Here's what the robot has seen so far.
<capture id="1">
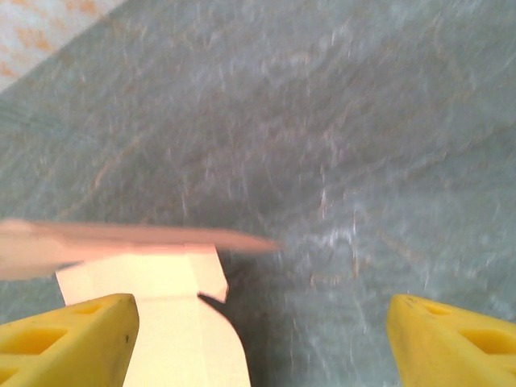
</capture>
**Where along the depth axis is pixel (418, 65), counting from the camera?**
That's 0.206 meters.

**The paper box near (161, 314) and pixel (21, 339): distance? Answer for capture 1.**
It comes to 0.172 meters.

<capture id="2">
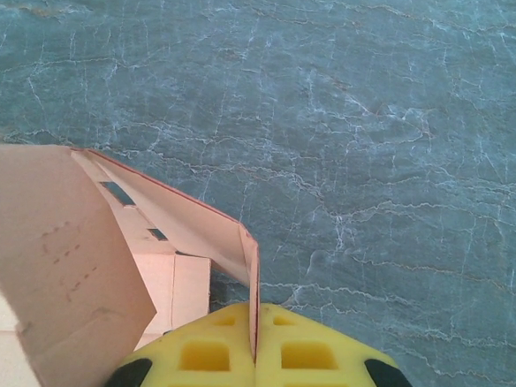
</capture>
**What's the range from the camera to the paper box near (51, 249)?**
Roughly 0.060 meters.

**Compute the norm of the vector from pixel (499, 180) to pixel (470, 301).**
Just about 0.075 meters.

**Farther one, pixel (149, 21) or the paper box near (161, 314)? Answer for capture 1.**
Probably pixel (149, 21).

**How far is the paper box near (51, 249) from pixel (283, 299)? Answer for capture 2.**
roughly 0.131 meters

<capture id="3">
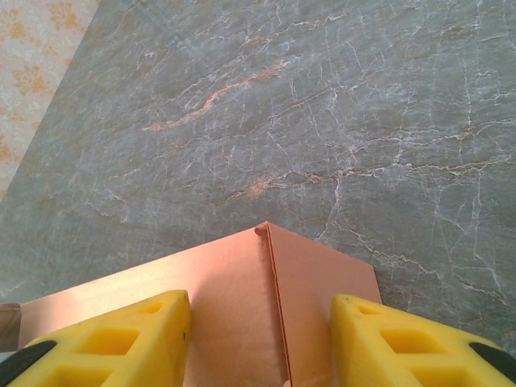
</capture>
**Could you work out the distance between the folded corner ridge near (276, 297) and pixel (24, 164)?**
About 0.629 meters apart.

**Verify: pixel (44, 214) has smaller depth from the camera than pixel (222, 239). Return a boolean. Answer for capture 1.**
false

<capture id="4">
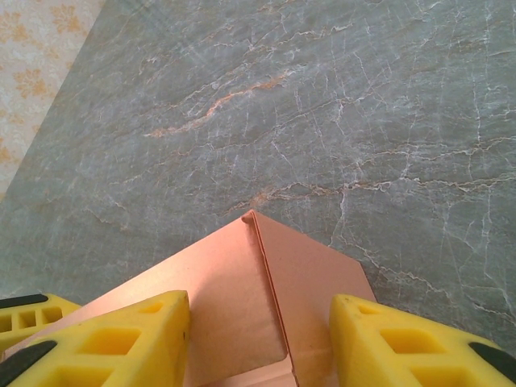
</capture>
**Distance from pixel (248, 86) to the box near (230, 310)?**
Best guess: 0.220 meters.

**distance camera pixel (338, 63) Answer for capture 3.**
That's 0.219 meters.

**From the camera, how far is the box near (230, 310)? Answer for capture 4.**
It's roughly 0.088 meters from the lens.

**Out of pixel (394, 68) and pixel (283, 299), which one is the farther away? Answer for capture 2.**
pixel (394, 68)

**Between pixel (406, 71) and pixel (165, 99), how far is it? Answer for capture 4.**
About 0.247 meters apart.

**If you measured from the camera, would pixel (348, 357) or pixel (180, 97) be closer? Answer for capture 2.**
The closer one is pixel (348, 357).

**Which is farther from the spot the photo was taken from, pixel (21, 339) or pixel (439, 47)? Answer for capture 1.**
Pixel (439, 47) sits farther back.

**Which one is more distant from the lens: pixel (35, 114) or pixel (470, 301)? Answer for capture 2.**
Probably pixel (35, 114).

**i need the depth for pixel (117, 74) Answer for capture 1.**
Around 0.421 meters.

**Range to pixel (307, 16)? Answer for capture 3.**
Approximately 0.253 meters.

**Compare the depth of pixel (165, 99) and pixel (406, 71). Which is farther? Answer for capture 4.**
Pixel (165, 99) is further.

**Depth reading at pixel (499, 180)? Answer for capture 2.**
Roughly 0.199 meters from the viewpoint.

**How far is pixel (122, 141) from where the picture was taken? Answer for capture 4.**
About 0.367 meters from the camera.

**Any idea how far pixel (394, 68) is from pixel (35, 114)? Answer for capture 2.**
That's roughly 0.229 meters.

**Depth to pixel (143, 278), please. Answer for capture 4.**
0.115 meters from the camera.

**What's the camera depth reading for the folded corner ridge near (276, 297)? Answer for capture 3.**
The camera is 0.080 meters from the folded corner ridge near (276, 297).

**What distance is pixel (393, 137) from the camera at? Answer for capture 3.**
It's 0.179 meters away.

